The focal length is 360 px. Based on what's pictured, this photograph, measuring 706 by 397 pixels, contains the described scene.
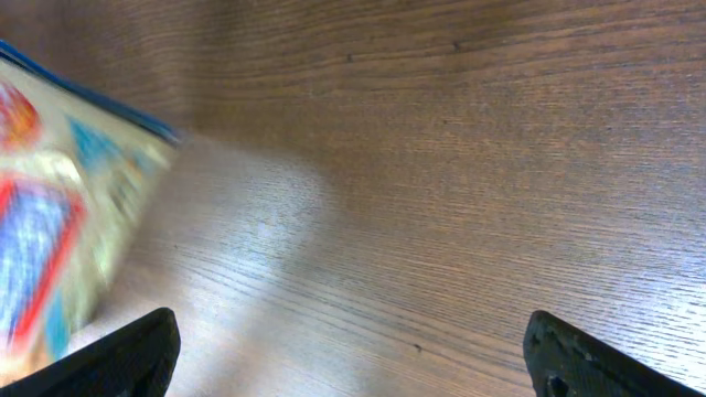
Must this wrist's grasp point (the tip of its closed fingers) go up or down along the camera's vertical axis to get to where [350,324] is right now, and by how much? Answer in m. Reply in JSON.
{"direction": "down", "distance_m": 0.058}

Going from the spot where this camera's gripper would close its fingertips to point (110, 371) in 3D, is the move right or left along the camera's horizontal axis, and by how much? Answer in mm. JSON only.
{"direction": "left", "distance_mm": 47}

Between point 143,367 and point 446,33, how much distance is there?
0.167 metres

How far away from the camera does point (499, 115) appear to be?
0.163 meters

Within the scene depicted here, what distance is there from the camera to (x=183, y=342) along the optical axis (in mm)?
426

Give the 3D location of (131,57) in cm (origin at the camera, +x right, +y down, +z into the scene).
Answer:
(-17.9, -11.5, 29.2)

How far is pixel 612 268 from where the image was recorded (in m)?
0.159

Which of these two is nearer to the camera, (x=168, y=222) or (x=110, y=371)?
(x=110, y=371)

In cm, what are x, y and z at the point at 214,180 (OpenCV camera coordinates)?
(-10.9, -1.4, 28.8)

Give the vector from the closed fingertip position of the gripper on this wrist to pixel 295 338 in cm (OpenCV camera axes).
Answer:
(-4.6, 8.5, 20.8)

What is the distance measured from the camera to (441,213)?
0.636 feet

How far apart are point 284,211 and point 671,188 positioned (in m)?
0.211

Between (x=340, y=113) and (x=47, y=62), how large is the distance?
0.361 meters

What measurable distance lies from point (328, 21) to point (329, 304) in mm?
190

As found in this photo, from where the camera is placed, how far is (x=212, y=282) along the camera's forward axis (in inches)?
13.54

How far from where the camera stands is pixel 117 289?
478 millimetres

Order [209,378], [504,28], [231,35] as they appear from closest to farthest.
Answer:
[504,28] → [231,35] → [209,378]

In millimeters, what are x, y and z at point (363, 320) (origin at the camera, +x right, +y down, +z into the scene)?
(10, 87, 253)

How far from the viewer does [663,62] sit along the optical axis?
129mm

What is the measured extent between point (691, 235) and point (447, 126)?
107 mm

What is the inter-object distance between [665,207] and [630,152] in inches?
1.03

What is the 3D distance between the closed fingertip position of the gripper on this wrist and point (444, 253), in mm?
119

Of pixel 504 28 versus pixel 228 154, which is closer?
pixel 504 28

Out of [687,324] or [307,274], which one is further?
[307,274]

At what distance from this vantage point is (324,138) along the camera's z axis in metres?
0.218

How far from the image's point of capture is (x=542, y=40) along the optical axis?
145mm

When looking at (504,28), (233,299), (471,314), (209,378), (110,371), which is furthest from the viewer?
(209,378)
